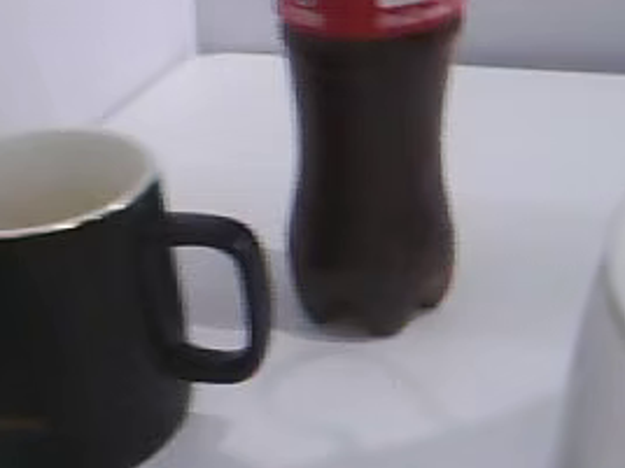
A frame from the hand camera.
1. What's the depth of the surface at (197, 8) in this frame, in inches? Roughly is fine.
The depth is 28in.
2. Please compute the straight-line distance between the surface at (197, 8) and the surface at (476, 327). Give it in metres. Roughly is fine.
Around 0.37m.
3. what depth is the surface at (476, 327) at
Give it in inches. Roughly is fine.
16in, roughly.
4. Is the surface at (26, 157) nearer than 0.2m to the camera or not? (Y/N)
N
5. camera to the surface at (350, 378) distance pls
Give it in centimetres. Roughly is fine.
I'd estimate 39cm.
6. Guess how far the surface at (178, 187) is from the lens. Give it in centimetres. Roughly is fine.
I'd say 54cm.
